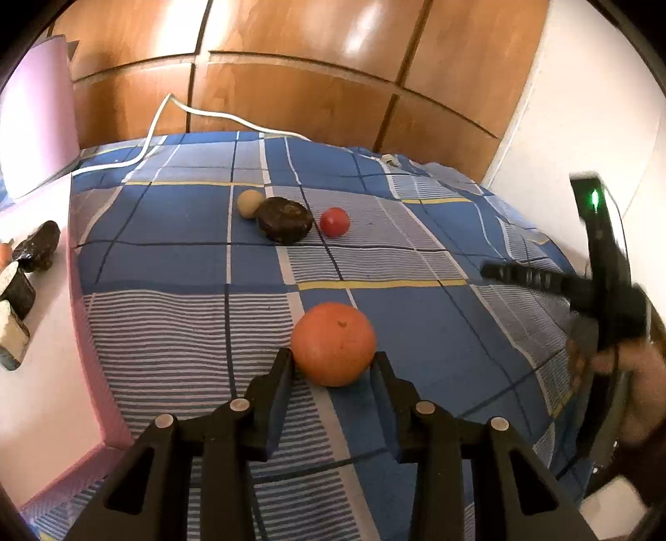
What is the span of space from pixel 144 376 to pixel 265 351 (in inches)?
2.50

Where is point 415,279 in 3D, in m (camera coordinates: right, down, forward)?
(0.069, -0.008, 0.202)

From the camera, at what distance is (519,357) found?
160 millimetres

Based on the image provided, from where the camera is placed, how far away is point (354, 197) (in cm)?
28.4

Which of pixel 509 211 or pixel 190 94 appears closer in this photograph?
pixel 190 94

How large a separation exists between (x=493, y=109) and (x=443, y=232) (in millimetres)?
522

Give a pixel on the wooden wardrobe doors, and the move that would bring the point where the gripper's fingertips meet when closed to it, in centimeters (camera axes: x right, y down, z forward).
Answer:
[291, 91], offset (-7.0, -38.9, 22.2)

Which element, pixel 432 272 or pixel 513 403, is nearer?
pixel 513 403

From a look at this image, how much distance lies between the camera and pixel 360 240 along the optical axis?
0.223m

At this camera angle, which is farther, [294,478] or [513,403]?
[513,403]

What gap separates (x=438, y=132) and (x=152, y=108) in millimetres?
605

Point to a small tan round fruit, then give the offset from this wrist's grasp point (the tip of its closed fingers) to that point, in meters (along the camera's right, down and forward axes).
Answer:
(250, 203), offset (-0.064, -0.104, 0.060)

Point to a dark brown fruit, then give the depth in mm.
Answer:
(284,224), 181 mm

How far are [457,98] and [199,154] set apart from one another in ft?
1.821

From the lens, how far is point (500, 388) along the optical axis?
13.4 centimetres

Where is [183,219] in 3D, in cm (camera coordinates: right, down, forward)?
(-12.2, -5.8, 18.0)

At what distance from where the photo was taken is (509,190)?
21.85 inches

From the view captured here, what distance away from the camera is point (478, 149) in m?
0.538

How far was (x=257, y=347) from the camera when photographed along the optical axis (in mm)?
123

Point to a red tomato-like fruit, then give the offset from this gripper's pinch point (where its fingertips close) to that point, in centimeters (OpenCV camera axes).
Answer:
[334,222], offset (0.3, -8.9, 7.2)

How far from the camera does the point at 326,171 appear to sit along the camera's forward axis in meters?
0.319

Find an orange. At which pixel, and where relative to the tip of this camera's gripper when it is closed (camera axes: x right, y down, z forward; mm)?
[333,343], offset (1, -13, -28)
